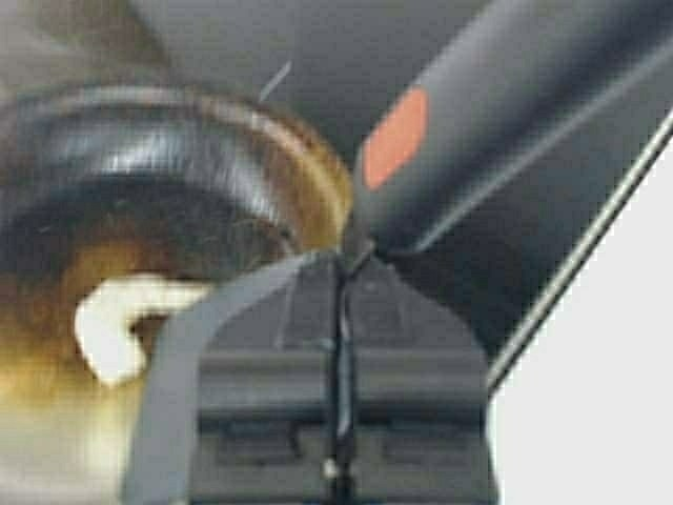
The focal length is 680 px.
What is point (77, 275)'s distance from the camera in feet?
0.867

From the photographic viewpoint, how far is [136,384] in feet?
0.786

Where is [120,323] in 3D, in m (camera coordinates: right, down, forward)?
(-0.091, 0.032, 0.248)

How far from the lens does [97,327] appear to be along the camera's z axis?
0.813 feet

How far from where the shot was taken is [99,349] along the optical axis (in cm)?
24.4

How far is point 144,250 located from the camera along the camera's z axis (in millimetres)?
263

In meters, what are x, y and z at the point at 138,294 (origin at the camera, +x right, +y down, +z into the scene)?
(-0.086, 0.022, 0.252)

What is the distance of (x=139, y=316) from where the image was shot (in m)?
0.253

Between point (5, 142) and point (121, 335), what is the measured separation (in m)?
0.087

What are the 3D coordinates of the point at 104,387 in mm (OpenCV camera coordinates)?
(-96, 55, 244)

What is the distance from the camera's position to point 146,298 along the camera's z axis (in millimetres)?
251

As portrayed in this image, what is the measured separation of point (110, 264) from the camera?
264 millimetres

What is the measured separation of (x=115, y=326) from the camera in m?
0.248
